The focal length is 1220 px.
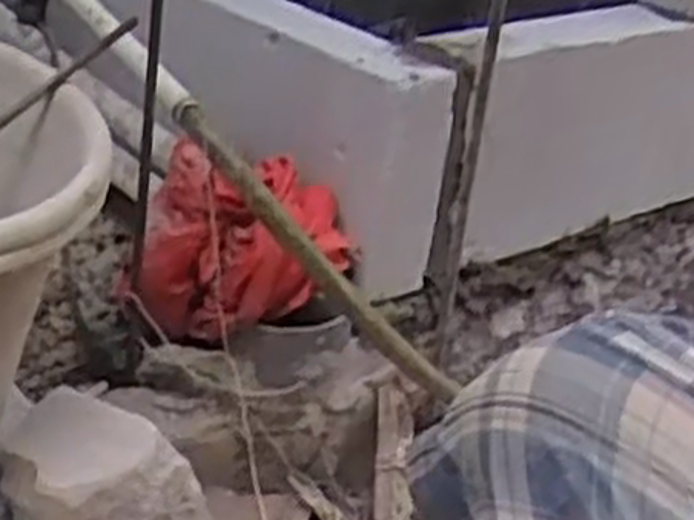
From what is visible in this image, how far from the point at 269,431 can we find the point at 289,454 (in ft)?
0.095

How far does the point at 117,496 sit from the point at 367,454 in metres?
0.396

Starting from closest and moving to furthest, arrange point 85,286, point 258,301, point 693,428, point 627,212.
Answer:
point 693,428, point 258,301, point 85,286, point 627,212

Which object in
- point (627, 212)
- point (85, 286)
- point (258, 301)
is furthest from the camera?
point (627, 212)

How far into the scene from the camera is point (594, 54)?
1.103 meters

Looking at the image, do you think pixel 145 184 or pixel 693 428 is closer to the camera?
pixel 693 428

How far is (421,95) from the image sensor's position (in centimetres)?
98.2

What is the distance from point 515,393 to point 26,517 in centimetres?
38.2

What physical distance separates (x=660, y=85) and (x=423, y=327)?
1.127 ft

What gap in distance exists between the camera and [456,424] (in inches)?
22.02

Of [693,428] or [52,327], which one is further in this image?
[52,327]

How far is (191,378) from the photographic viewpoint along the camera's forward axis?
99.4 cm

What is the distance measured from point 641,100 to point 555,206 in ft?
0.437

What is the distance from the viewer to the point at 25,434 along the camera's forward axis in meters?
0.748

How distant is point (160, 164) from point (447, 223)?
0.285m

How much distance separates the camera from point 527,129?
1.067 metres

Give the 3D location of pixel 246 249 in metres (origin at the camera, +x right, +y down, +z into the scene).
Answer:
(-0.082, -0.009, 0.994)

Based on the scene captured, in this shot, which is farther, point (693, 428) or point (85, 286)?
point (85, 286)

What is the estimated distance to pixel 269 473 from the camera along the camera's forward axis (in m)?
1.032

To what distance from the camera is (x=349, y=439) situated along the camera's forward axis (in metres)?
1.062

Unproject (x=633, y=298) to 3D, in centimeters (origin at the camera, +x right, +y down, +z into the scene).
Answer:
(30.0, 4.1, 130.3)

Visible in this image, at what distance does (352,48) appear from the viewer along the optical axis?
99.3cm

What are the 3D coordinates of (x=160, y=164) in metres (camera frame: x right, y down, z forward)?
(-0.177, -0.090, 1.158)
